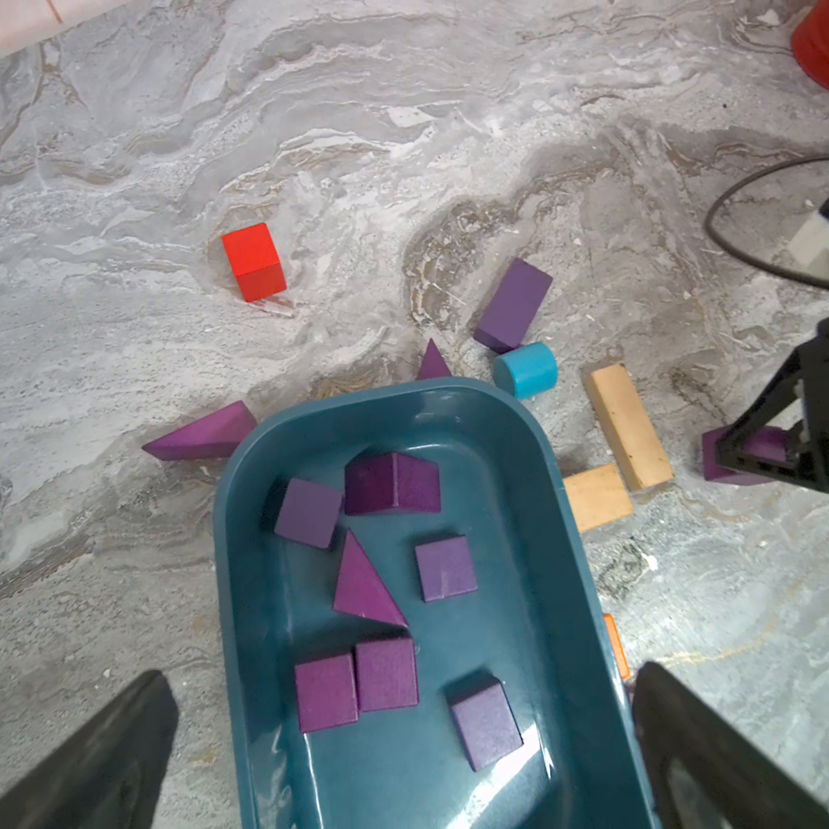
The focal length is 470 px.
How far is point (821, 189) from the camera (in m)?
0.367
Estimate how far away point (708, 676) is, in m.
0.264
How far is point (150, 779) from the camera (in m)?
0.086
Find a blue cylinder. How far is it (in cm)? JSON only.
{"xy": [527, 367], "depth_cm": 27.7}
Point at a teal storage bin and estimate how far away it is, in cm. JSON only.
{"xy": [384, 769], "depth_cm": 24.0}
